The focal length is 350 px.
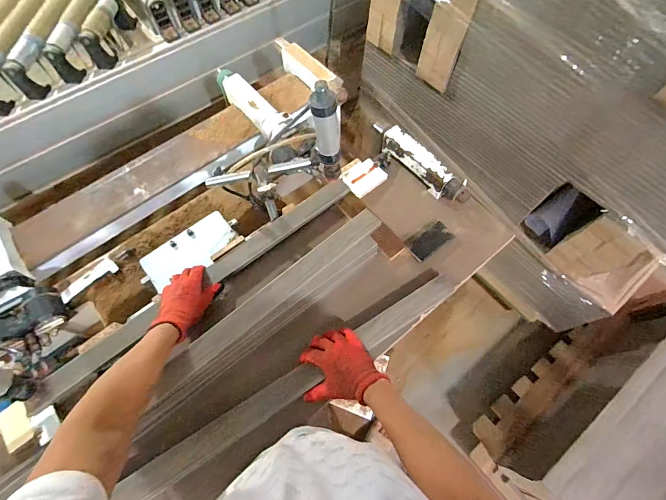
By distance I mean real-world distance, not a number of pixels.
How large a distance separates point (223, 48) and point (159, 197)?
2.349 feet

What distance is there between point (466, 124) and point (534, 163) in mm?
275

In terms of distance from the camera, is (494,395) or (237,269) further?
(494,395)

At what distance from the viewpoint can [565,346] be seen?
4.771 feet

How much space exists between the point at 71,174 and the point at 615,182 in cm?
179.3

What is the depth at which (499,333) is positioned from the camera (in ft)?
5.108

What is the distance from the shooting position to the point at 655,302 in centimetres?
133.4

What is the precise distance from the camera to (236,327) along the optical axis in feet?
2.088

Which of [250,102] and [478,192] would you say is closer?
[250,102]

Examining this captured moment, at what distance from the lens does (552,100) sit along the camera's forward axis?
1035 millimetres

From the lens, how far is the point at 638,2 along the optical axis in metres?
0.686

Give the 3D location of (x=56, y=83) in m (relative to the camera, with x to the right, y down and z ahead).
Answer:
(-0.854, -0.515, 1.090)

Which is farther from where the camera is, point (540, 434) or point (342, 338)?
point (540, 434)

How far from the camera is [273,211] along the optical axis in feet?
2.652

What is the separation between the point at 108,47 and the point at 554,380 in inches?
76.97

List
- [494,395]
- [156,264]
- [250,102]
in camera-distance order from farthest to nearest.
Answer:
[494,395], [250,102], [156,264]

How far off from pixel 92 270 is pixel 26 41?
2.232 feet

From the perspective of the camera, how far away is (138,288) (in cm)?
104.3

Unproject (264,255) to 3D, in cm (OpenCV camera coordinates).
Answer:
(-15.8, 1.3, 80.9)

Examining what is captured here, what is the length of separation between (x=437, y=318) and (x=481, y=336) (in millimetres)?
223

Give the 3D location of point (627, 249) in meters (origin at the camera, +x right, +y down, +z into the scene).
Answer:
(0.839, -0.001, 1.004)

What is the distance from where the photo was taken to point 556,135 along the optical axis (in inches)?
42.32

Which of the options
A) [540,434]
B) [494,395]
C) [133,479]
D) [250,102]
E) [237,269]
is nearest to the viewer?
[133,479]
